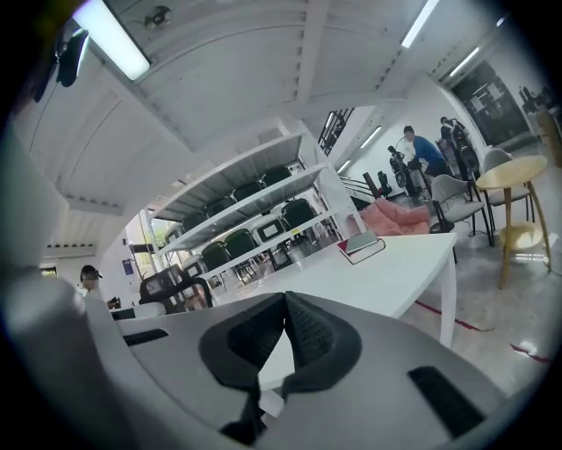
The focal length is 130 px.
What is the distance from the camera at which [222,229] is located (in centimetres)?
167.9

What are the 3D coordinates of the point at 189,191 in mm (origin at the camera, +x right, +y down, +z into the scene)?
(-975, -365, 1202)

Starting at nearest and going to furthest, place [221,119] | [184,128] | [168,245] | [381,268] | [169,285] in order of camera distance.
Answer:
1. [381,268]
2. [169,285]
3. [168,245]
4. [184,128]
5. [221,119]

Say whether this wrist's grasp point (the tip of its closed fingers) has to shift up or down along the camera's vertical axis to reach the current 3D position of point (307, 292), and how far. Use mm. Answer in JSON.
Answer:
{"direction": "down", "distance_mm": 246}

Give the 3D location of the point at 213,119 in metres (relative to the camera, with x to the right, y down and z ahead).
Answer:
(-1.019, -1.577, 1.534)

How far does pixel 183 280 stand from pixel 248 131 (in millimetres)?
2123

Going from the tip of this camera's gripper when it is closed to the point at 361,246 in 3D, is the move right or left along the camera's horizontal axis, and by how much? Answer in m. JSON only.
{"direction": "right", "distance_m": 0.368}

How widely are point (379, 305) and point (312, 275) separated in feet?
1.523

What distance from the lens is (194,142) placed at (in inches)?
67.35

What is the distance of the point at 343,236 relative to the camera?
5.647 feet

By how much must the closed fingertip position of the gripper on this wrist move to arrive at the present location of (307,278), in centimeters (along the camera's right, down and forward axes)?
(14.9, 24.0, 60.5)

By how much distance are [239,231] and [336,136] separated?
5599mm

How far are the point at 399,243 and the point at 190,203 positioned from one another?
194.8cm

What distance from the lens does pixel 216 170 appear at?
1.176 meters

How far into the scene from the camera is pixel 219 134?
1.740 meters

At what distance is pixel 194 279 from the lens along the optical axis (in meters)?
0.771

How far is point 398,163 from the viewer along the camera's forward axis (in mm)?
3007

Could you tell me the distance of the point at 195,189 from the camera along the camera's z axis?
1.246 m

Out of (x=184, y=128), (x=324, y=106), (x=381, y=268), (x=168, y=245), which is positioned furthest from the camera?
(x=324, y=106)

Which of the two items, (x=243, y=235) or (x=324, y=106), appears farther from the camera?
(x=324, y=106)

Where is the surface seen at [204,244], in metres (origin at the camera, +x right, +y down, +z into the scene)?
(-1.097, 0.263, 1.699)

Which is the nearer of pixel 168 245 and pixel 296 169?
pixel 168 245

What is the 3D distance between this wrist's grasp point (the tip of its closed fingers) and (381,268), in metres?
0.492

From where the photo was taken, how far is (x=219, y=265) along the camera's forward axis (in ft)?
4.218

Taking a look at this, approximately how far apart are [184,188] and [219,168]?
43.1 cm

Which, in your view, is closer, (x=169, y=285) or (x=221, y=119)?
(x=169, y=285)

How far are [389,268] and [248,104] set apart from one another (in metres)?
2.479
